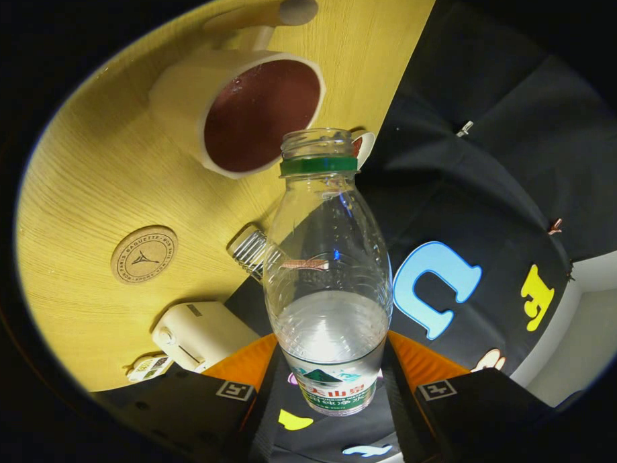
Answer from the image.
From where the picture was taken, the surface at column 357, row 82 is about 300 mm away.
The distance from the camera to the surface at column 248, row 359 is 98 mm.
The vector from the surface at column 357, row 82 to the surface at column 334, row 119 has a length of 100 mm.
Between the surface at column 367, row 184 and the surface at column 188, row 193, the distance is 615 mm.
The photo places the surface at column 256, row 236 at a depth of 383 mm.
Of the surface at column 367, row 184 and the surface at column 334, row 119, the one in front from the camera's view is the surface at column 334, row 119.
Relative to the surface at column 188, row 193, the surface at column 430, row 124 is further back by 473 mm.
